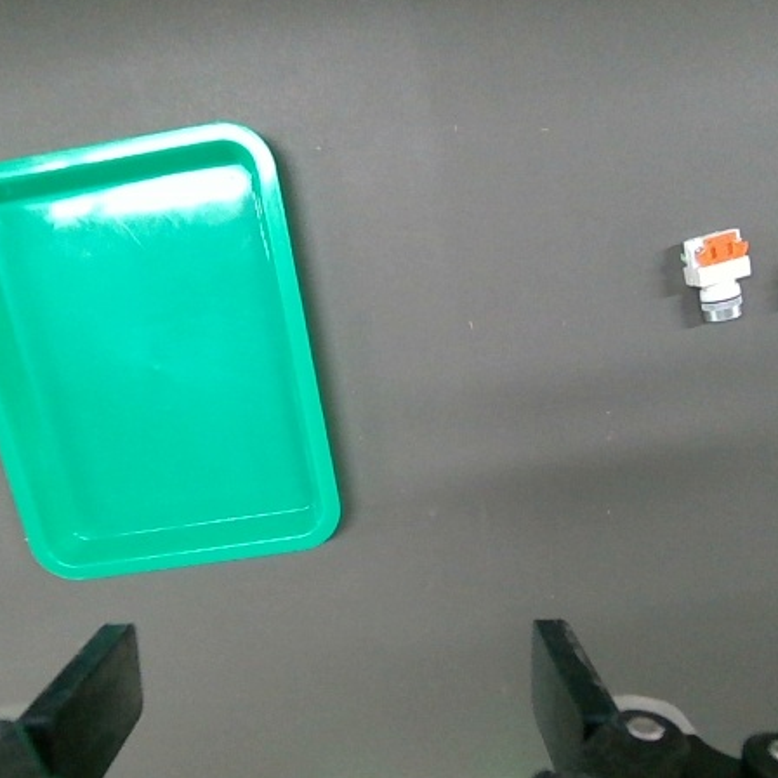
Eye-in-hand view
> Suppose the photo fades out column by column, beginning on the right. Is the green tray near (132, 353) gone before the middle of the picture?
no
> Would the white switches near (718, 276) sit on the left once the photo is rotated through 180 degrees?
yes
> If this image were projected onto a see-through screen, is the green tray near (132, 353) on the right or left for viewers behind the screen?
right
